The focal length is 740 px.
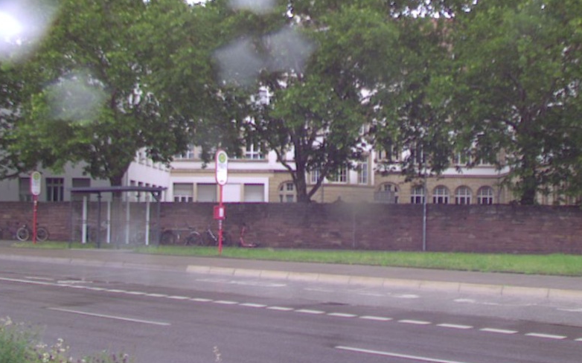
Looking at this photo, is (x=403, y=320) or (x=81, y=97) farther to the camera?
(x=81, y=97)

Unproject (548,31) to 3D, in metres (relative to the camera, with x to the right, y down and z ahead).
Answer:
(9.87, -5.58, 28.21)

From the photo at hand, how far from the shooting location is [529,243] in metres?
34.7

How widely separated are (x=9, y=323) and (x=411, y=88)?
954 inches

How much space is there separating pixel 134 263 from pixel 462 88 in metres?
15.0

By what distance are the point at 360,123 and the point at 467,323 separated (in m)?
19.8

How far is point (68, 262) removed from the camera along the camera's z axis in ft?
85.8

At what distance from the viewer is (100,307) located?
1306cm

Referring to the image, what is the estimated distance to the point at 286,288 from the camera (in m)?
17.6

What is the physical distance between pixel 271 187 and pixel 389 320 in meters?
58.5

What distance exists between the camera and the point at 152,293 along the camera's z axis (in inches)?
644

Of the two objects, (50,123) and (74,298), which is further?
(50,123)

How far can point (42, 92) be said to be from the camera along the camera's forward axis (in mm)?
39099

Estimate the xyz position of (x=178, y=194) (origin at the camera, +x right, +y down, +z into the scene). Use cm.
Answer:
(-1054, 122, 7075)

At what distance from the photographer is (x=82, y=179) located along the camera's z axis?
55292mm

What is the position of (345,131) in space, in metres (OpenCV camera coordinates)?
(2.55, -2.27, 34.38)

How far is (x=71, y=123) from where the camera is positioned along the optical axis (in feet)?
110

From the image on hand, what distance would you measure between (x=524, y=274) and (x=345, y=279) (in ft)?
14.3

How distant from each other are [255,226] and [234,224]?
123 centimetres

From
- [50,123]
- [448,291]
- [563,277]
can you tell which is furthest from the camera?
[50,123]

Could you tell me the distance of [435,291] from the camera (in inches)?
644

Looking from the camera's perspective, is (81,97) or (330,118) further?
(81,97)

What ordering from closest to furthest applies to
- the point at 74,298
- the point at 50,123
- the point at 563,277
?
1. the point at 74,298
2. the point at 563,277
3. the point at 50,123
